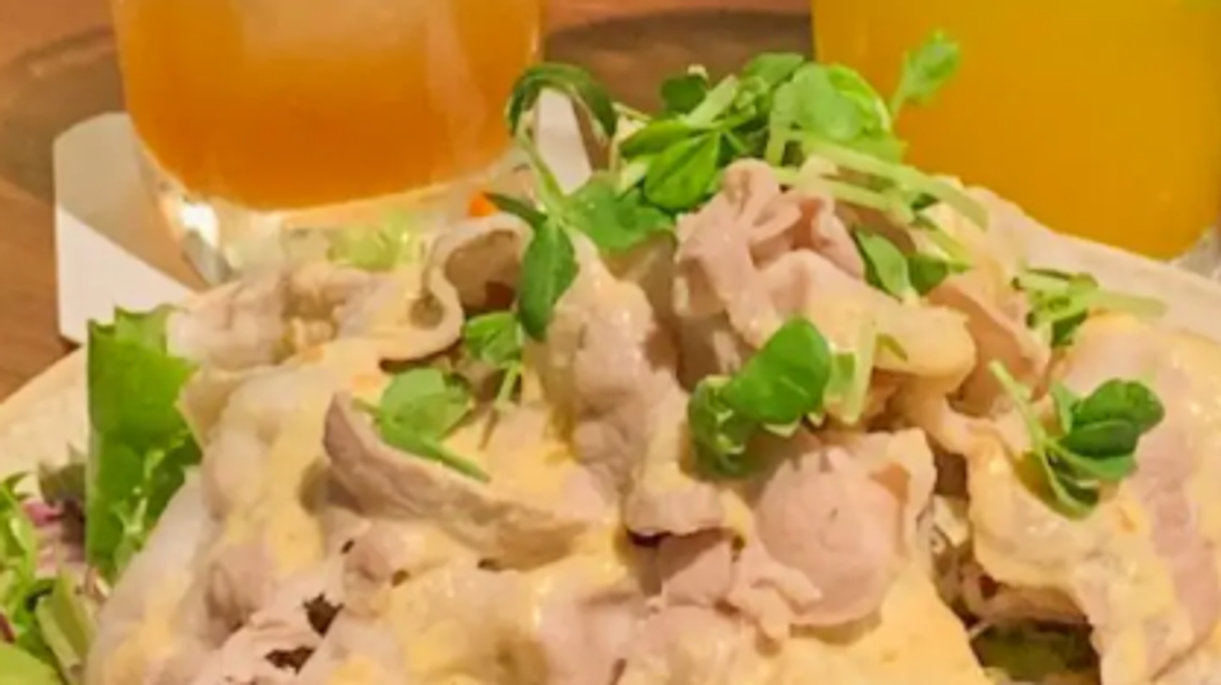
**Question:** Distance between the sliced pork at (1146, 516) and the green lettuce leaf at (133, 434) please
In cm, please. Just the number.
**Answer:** 16.2

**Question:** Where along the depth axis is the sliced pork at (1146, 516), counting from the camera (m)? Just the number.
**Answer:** 0.523

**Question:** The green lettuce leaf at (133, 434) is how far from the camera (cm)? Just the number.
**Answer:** 56.3

